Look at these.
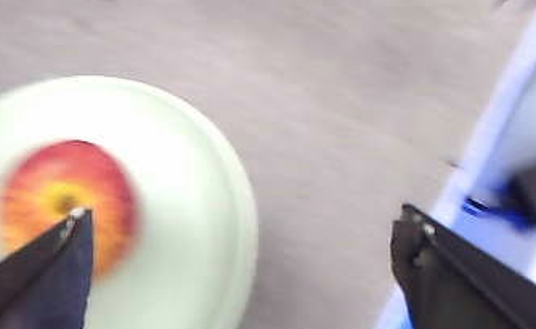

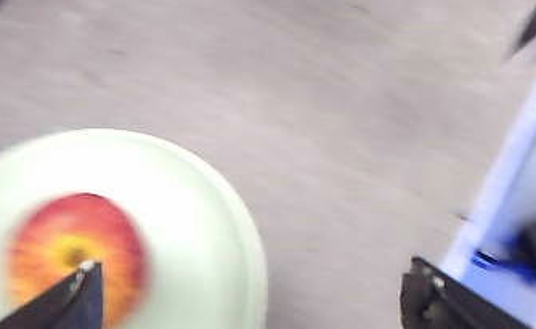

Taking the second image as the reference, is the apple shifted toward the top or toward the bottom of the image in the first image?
Toward the top

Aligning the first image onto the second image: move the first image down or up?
Down

